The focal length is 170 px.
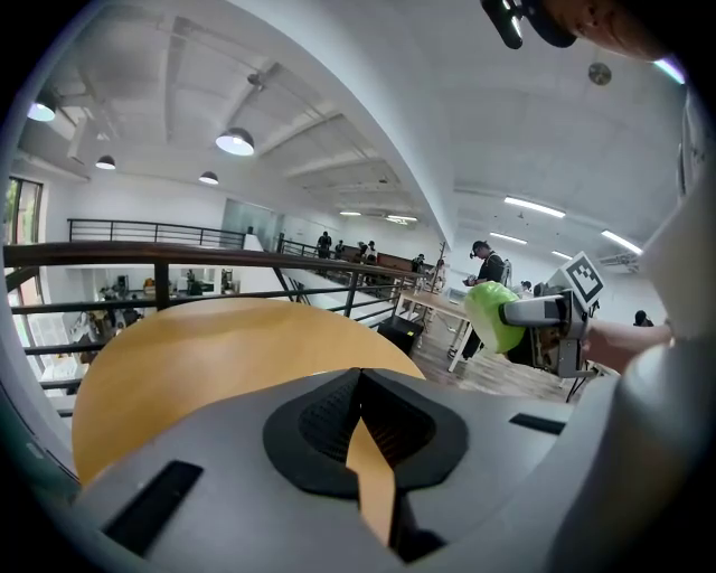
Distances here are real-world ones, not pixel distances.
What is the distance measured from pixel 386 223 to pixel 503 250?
184.99 inches

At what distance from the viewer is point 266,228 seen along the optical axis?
241.84 inches

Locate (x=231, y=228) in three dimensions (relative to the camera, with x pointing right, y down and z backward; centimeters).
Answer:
(-461.9, -203.2, -507.2)

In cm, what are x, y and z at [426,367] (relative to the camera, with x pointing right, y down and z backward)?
(89.2, 109.3, -201.7)

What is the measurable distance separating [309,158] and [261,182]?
2.21 meters

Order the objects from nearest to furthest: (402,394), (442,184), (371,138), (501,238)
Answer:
1. (402,394)
2. (371,138)
3. (442,184)
4. (501,238)

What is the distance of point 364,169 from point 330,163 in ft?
3.50

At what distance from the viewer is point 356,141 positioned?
321.2cm

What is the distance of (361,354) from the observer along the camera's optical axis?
0.59 metres

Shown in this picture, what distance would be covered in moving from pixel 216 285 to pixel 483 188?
8790 millimetres

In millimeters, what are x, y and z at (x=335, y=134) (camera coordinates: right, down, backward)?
(-566, -3525, -3164)

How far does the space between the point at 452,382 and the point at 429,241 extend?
5282 mm

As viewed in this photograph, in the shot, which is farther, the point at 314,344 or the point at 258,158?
the point at 258,158

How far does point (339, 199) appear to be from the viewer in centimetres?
689.8

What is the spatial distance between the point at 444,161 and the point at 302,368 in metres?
4.16

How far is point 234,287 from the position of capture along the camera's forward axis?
4.88m

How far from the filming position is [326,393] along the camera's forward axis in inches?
2.94

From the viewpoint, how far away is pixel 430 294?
2.62 metres

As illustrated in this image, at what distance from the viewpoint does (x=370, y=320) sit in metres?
2.18

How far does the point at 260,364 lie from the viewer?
39.7 centimetres

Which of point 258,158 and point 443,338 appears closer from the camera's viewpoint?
point 443,338

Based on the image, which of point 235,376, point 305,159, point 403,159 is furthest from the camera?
point 305,159

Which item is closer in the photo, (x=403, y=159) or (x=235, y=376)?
(x=235, y=376)
